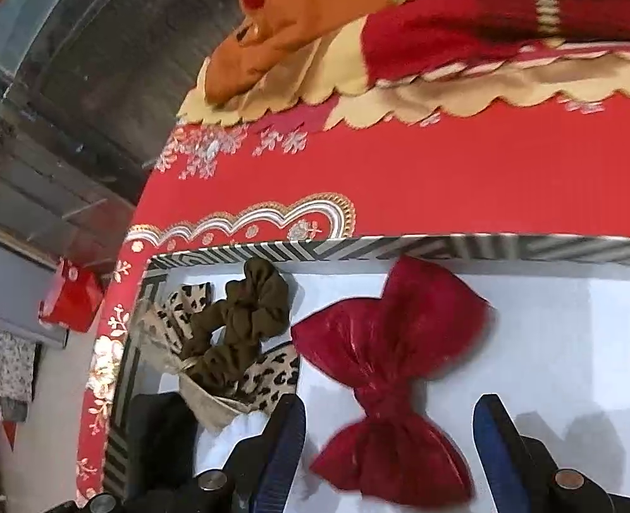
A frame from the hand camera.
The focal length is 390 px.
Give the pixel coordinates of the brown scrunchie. x=241, y=325
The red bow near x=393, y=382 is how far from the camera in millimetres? 155 millimetres
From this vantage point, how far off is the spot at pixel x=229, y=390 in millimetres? 203 millimetres
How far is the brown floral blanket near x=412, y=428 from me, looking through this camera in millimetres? I'd need a view that shows the brown floral blanket, and this one doesn't.
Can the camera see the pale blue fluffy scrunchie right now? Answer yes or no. no
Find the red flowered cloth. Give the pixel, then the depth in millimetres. x=570, y=173, 171 millimetres
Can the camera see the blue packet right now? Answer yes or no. no
